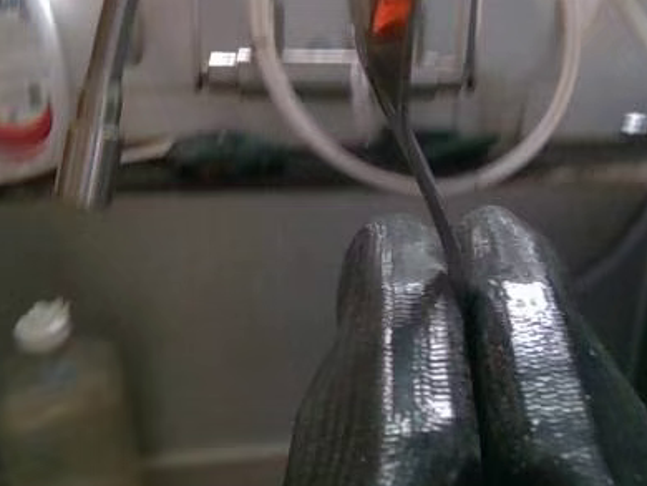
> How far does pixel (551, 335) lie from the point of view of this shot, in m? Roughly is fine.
About 0.06 meters.
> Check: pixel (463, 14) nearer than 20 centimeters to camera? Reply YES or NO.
NO
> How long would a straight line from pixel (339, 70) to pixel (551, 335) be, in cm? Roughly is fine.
Roughly 37 centimeters.
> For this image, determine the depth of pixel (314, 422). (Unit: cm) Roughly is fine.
Its depth is about 6 centimeters.
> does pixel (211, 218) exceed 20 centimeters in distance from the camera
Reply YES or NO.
YES
